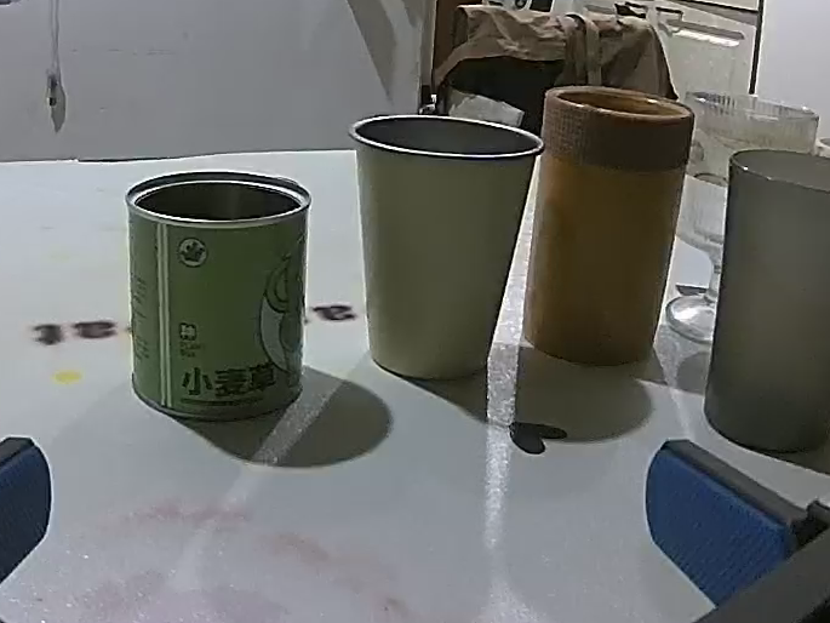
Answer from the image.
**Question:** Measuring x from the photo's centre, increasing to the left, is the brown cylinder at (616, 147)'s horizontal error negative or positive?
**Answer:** negative

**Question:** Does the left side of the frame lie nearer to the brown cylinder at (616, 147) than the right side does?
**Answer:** no

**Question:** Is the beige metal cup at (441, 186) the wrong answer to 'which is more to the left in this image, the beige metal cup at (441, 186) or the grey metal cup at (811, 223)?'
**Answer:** no

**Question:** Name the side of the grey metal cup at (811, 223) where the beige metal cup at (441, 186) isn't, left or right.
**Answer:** right

